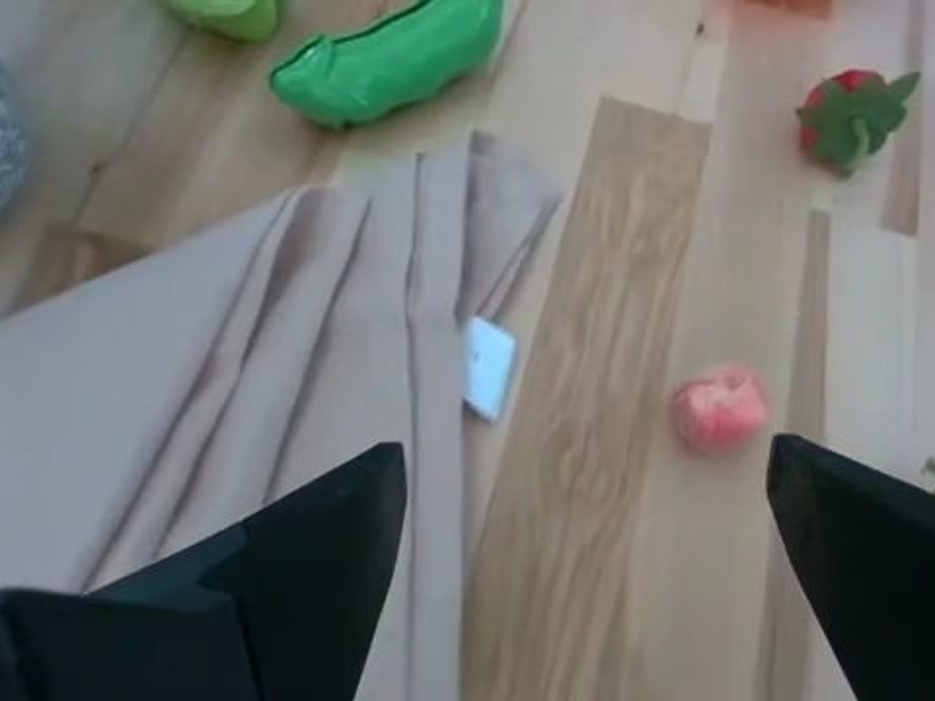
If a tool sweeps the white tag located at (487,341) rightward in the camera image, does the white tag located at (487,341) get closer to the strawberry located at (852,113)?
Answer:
yes
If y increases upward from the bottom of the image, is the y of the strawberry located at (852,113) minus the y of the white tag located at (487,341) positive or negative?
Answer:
positive
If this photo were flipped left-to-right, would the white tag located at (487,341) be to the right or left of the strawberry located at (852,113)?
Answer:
right
